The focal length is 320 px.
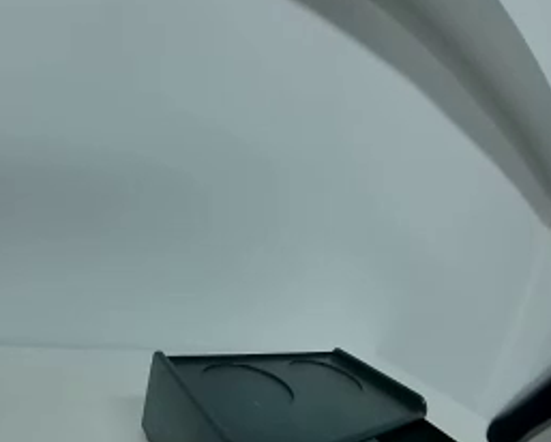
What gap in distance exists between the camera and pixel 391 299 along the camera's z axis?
699mm

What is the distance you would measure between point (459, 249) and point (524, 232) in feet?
1.693

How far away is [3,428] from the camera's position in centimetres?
17.6

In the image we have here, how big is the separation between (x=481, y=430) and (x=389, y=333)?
0.313 metres

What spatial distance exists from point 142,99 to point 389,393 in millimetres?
462

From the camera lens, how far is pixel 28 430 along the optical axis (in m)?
0.186

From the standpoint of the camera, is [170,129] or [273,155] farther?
[273,155]

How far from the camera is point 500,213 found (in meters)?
0.968

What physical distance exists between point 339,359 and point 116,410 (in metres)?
0.271

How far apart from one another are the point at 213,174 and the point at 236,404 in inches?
12.94

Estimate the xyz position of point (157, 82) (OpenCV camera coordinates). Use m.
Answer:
(-0.146, -0.186, 0.416)

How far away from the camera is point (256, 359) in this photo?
0.311 m

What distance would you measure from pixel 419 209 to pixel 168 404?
0.672m

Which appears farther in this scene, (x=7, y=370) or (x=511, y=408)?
(x=7, y=370)

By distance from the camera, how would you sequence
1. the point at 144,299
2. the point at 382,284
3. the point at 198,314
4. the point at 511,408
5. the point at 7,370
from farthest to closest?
the point at 382,284
the point at 198,314
the point at 144,299
the point at 7,370
the point at 511,408

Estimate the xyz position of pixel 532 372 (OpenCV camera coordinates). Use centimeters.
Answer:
(141.4, 69.1, 138.6)

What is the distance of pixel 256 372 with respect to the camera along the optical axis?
280 millimetres

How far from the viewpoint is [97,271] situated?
0.380 meters

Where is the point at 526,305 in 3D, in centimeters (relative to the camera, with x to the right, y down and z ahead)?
(112.6, 29.7, 124.7)

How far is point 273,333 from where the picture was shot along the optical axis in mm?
534

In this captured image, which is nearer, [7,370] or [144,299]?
[7,370]

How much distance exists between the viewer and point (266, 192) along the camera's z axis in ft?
1.678

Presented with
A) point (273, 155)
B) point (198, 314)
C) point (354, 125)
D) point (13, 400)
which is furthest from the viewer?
point (354, 125)
